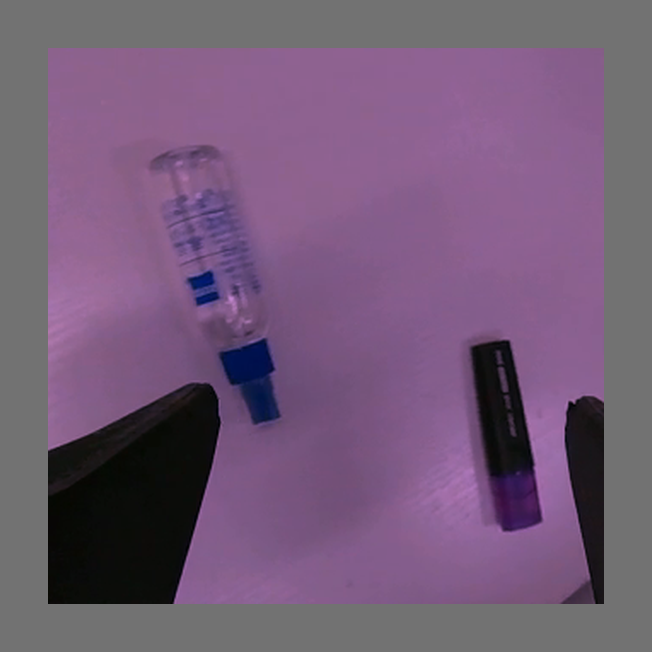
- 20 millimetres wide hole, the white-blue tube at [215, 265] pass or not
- No
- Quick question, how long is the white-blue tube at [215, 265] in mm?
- 127 millimetres
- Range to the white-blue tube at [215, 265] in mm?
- 292 millimetres
